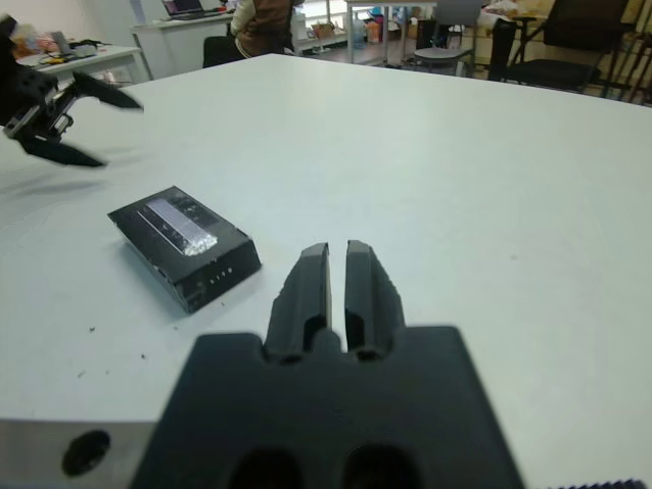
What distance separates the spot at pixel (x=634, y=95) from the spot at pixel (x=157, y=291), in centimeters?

246.3 centimeters

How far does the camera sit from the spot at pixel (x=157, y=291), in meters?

0.202 meters

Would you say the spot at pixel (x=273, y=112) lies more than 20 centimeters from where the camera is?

yep

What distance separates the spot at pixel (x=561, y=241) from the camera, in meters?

0.207 meters

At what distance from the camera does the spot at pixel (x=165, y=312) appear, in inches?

7.3 inches

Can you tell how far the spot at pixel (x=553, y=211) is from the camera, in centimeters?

23.5 centimeters

